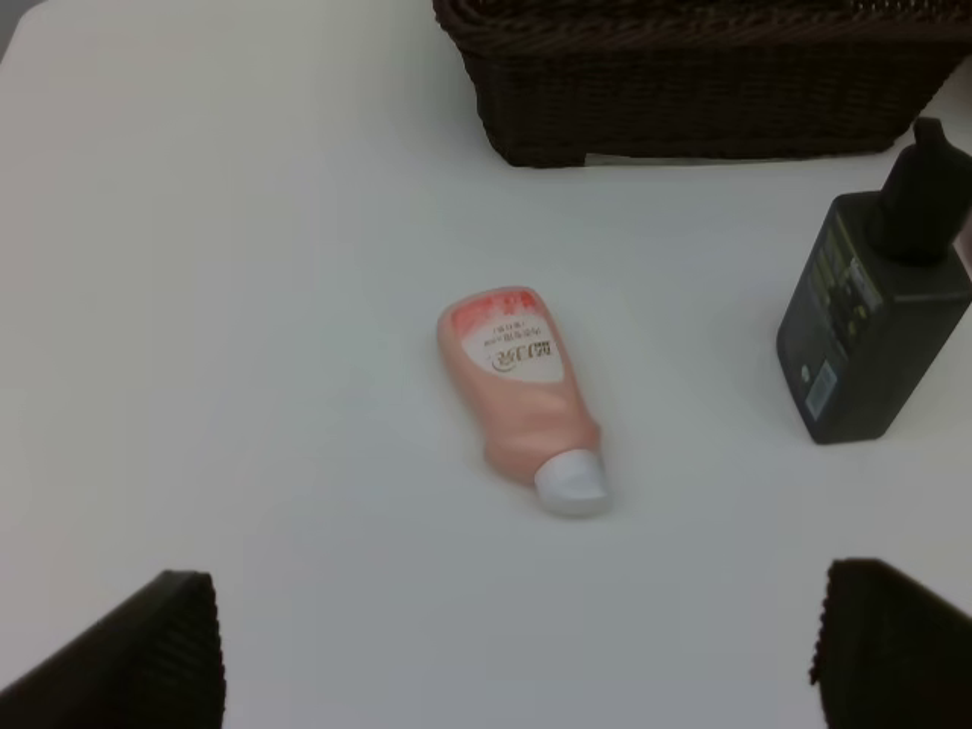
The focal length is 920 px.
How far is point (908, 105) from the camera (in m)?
0.498
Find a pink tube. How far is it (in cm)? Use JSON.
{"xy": [520, 392], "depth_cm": 40.0}
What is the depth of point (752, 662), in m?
0.361
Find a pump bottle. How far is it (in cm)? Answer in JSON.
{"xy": [874, 327], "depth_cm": 35.3}
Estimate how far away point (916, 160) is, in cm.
32.6
